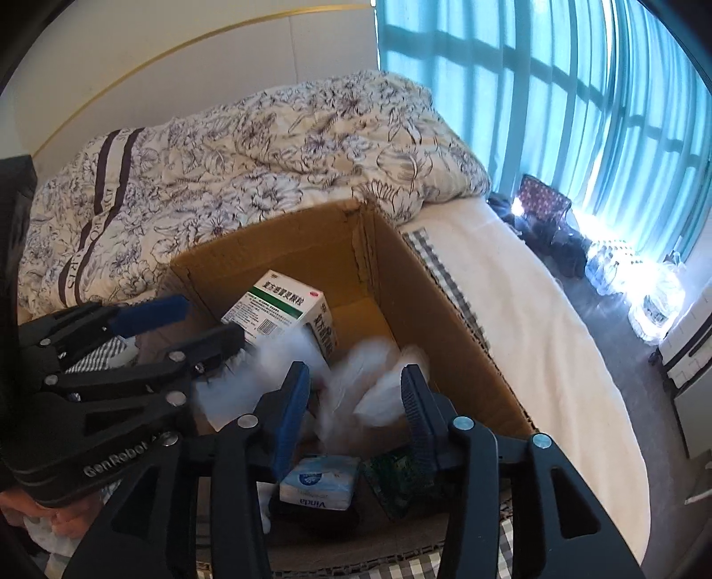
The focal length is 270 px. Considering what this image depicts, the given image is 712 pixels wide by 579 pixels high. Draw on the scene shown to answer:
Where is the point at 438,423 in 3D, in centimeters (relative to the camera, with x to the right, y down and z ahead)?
(2.6, 3.8, 7.7)

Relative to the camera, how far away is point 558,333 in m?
0.29

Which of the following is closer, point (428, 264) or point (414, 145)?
point (428, 264)

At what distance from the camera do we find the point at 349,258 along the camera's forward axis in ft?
1.00

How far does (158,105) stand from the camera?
0.70 metres

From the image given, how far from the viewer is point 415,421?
0.09 m

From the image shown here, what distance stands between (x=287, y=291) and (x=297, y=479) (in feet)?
0.55

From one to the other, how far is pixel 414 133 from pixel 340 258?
0.34 meters

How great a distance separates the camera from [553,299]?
32.1 cm

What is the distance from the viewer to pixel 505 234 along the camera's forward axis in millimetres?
426

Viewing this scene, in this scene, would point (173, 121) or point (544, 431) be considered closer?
point (544, 431)

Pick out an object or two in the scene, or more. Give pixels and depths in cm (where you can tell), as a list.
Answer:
- Vinda tissue pack (320,483): 15.9 cm
- white lace cloth (385,401)
- box (400,285): 24.1 cm

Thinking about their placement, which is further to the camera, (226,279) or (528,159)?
(528,159)

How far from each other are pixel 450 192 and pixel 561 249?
1.27m

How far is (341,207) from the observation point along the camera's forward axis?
25.3 cm

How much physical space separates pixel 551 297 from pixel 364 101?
54.5 cm

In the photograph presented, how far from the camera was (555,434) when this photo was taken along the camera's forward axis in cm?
21.2

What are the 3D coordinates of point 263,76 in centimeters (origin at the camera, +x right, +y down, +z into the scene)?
(-35.8, -86.6, 76.3)
